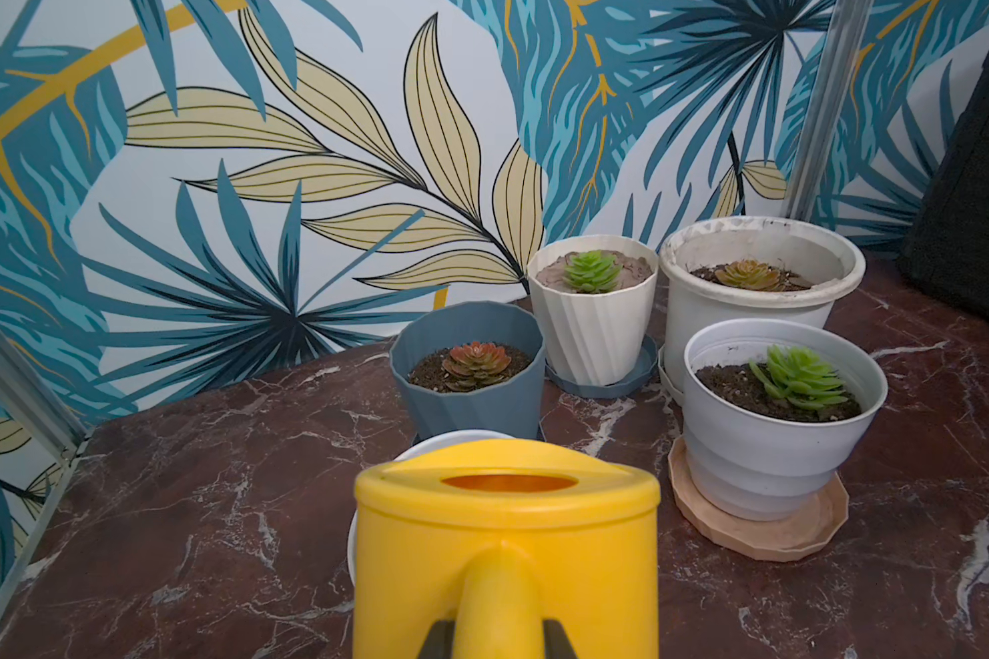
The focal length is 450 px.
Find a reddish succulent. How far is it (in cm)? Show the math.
Location: (474, 363)
Edges: (447, 372), (510, 358)
Size in the image = √((510 - 447)² + (372 - 358)²) = 65 px
Real size ≈ 5.7 cm
Distance = focal length · real size / size in the image = 450 · 5.7 / 65 = 39.5 cm
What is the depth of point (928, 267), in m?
0.566
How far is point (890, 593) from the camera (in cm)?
32.1
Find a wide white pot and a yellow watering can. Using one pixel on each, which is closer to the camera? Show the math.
Wide white pot: pixel (763, 461), depth ≈ 31.2 cm
Yellow watering can: pixel (505, 619), depth ≈ 7.9 cm
Comparison: 7.9 < 31.2
Closer to the camera: yellow watering can
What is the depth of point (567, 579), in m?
0.104
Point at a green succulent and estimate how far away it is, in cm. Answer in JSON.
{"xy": [803, 383], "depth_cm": 32.3}
